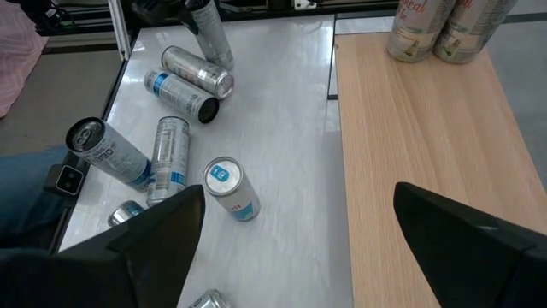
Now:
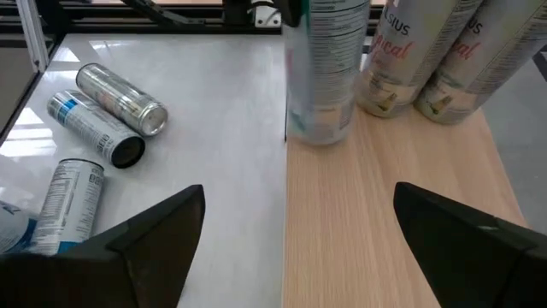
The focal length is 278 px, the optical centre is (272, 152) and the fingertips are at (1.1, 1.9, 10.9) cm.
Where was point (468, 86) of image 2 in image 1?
[471, 29]
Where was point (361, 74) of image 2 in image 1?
[392, 32]
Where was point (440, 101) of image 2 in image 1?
[452, 44]
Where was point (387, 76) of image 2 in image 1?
[411, 27]
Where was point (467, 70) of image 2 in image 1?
[468, 16]
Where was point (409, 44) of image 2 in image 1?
[426, 1]
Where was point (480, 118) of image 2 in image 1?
[485, 56]
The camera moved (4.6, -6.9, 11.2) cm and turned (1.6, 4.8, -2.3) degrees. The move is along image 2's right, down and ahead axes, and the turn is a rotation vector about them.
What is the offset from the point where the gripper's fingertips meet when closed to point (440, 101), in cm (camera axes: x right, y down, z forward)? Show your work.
In image 1: (452, 44)
Lens distortion: small
Without the rotation = (452, 44) rotated by (-1.6, -4.8, 2.3) degrees = (423, 64)
Shift in y = 64 - 101 = -37 px
Pixels from centre = 64 - 152 = -88 px
Depth = (focal length * move down - pixels from centre * move ahead) / shift = (278 * (-6.9) - (-88) * 11.2) / (-37) = (-1918.2 - (-985.6)) / (-37) = -932.6 / (-37) = 25.2 cm
Right of the camera ~ 15.4 cm
Down from the camera ~ -4.7 cm
From the fingertips = (right, down, depth) - fingertips = (15.4, -4.7, 25.2) - (1.1, 1.9, 10.9) = (14.3, -6.6, 14.3) cm
Between the fingers? no
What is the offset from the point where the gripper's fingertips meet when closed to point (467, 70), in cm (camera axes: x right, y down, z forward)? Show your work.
In image 1: (468, 16)
Lens distortion: small
Without the rotation = (468, 16) rotated by (-1.6, -4.8, 2.3) degrees = (438, 39)
Shift in y = 39 - 70 = -31 px
Pixels from centre = 39 - 152 = -113 px
Depth = (focal length * move down - pixels from centre * move ahead) / shift = (278 * (-6.9) - (-113) * 11.2) / (-31) = (-1918.2 - (-1265.6)) / (-31) = -652.6 / (-31) = 21.1 cm
Right of the camera ~ 15.0 cm
Down from the camera ~ -6.3 cm
From the fingertips = (right, down, depth) - fingertips = (15.0, -6.3, 21.1) - (1.1, 1.9, 10.9) = (13.9, -8.2, 10.2) cm
Between the fingers? no
